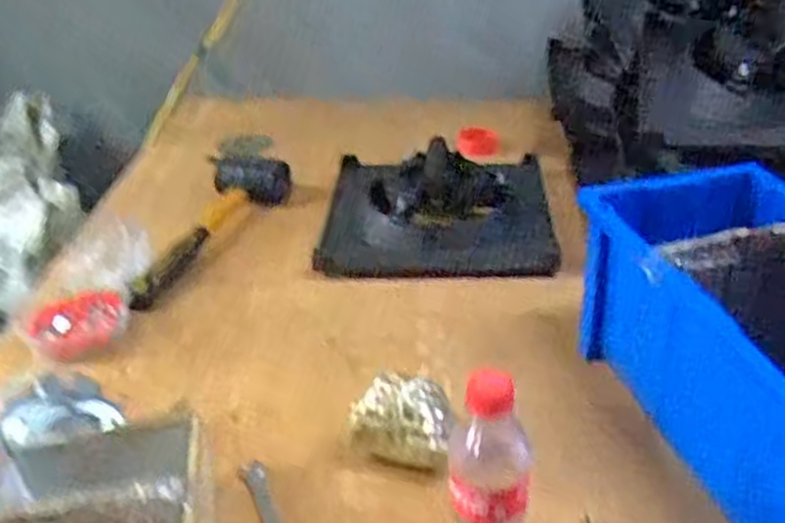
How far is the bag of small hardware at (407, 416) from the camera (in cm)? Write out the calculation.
Opposite edges: (348, 422), (454, 422)
Physical size ≈ 9.1 cm
Apparent size = 454 - 348 = 106 px
Focal length ≈ 790 px
Distance = focal length · physical size / apparent size = 790 · 9.1 / 106 = 67.8 cm
